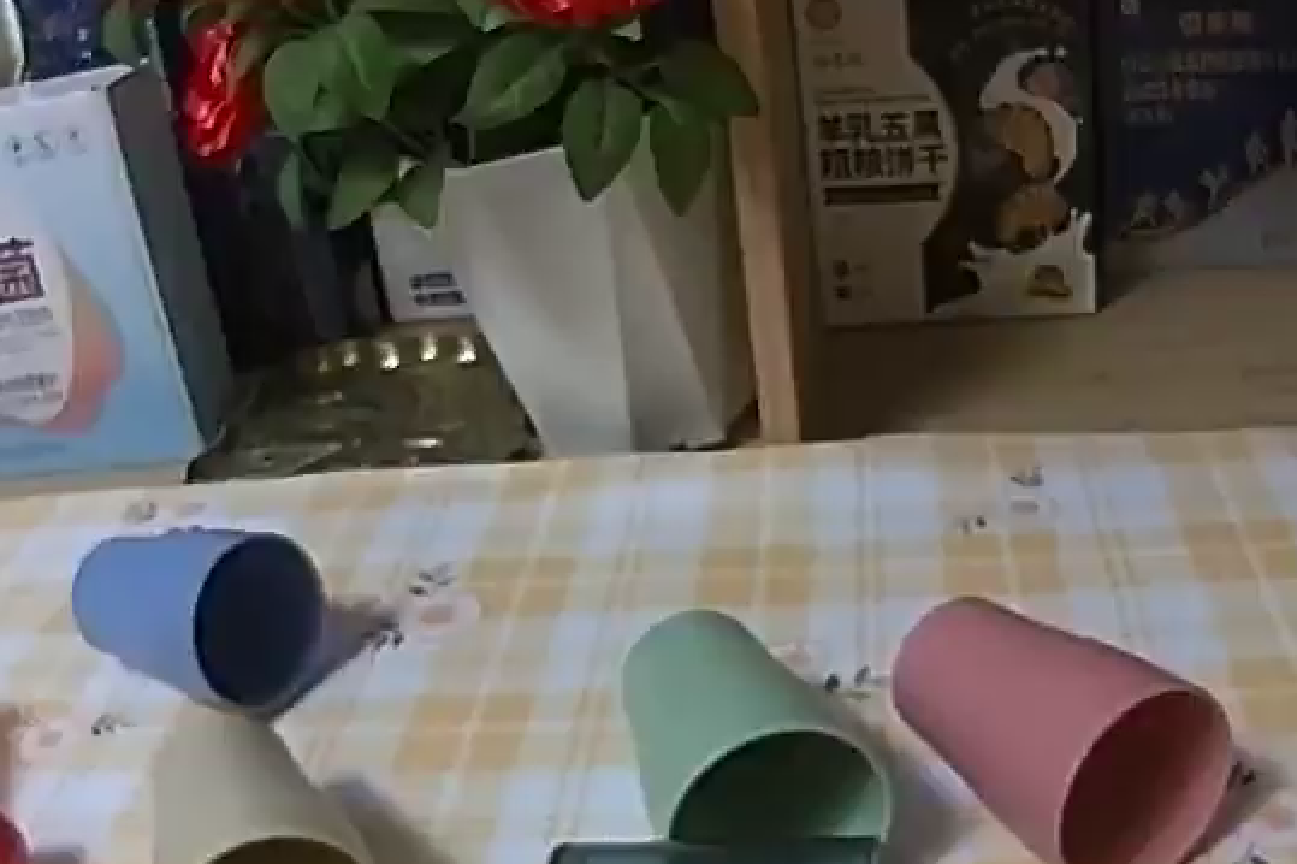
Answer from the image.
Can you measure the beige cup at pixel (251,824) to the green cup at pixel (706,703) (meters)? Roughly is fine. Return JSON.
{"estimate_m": 0.14}
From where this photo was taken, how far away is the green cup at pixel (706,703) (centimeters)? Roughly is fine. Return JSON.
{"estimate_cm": 46}
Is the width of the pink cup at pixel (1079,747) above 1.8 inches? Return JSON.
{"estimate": true}
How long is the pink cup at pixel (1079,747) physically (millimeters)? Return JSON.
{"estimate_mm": 120}
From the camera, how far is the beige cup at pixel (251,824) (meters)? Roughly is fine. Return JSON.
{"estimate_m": 0.41}
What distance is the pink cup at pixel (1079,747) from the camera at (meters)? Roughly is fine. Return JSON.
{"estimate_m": 0.42}
